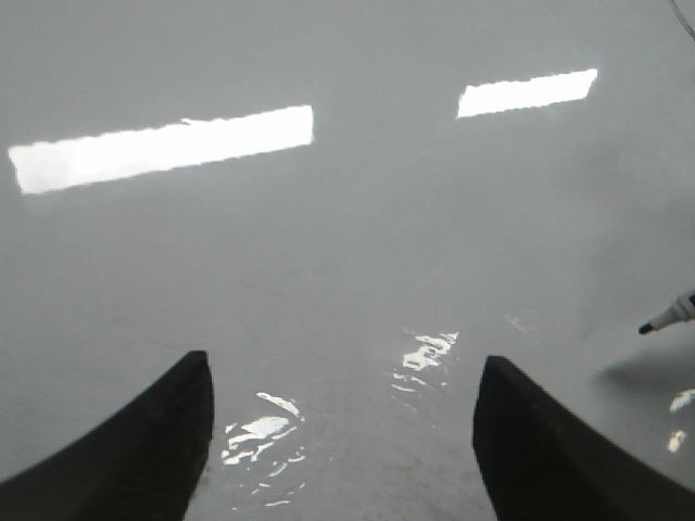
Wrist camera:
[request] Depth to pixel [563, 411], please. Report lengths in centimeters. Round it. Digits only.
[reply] 9
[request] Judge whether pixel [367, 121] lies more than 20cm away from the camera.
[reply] Yep.
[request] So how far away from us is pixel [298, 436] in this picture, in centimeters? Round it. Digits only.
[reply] 23
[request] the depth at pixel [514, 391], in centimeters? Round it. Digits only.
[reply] 10
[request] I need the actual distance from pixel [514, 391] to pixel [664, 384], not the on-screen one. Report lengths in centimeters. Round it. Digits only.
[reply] 30
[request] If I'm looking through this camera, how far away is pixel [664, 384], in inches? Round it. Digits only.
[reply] 13
